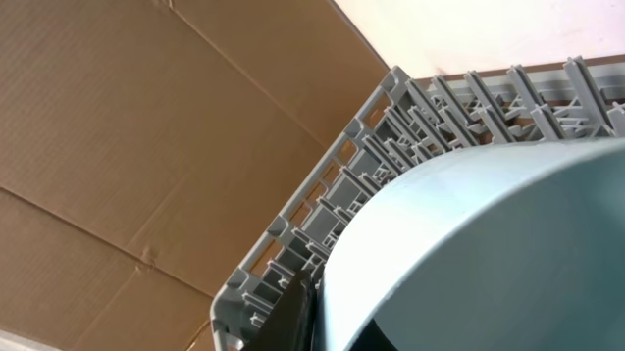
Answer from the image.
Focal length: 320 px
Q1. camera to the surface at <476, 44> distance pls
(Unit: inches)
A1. 18.2 inches.

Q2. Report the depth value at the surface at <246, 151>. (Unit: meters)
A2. 0.598 meters.

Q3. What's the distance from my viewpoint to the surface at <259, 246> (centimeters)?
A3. 46.6 centimeters.

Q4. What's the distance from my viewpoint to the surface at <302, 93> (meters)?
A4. 0.612 meters.

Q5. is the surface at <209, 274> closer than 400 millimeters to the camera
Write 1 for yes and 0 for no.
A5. 0

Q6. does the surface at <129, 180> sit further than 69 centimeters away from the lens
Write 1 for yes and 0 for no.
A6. 0

